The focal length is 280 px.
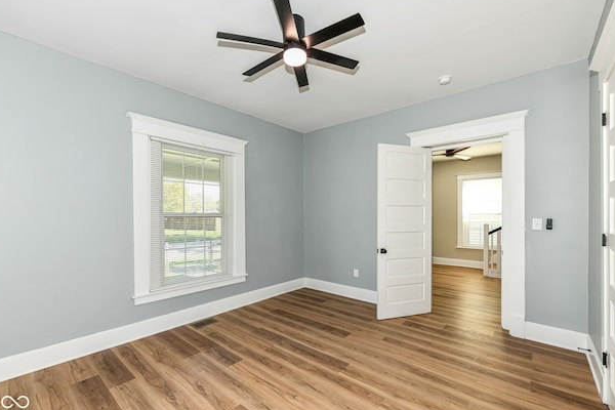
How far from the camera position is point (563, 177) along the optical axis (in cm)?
275

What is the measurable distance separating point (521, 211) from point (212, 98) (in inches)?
152

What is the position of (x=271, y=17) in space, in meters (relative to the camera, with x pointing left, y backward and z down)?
(0.27, -2.16, -1.41)

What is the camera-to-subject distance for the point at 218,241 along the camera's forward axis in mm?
3962

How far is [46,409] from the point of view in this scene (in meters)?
2.00

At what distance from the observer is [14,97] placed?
2430 mm

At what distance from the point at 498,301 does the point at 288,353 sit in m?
3.31

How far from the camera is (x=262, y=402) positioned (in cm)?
203

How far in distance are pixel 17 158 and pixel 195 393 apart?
2400mm

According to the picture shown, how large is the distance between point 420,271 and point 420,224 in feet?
1.98

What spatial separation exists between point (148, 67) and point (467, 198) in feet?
23.2

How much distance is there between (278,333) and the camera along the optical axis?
3.16 metres

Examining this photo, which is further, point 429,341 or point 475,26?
point 429,341

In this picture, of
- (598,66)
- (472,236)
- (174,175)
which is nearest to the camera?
(598,66)

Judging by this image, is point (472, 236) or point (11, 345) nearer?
point (11, 345)

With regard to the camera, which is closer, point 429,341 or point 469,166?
point 429,341

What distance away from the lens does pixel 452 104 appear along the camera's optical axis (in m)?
3.50

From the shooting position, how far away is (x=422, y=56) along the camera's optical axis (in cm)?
267

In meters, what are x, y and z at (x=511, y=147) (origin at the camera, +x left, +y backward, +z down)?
(-2.21, -3.01, -0.62)

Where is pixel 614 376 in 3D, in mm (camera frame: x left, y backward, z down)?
(-1940, -1742, 1084)

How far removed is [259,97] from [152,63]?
4.03 ft

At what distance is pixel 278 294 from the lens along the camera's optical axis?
460cm

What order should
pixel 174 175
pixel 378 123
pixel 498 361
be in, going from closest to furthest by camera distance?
pixel 498 361, pixel 174 175, pixel 378 123
